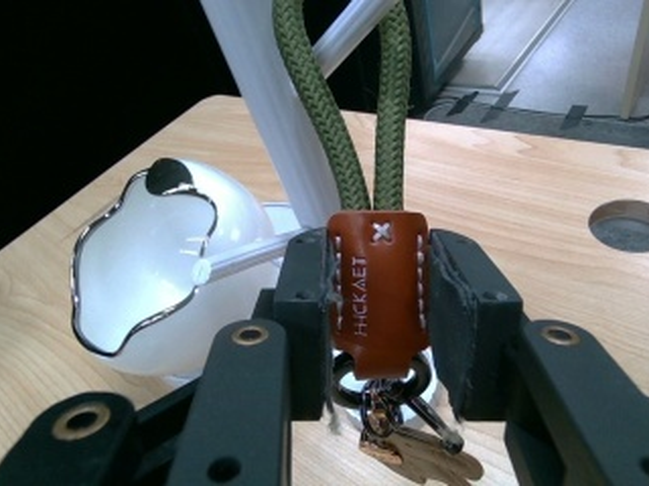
Question: So how far away from us is the brown leather keychain in this picture (meters)? Roughly is fine. Digits only.
Answer: 0.09

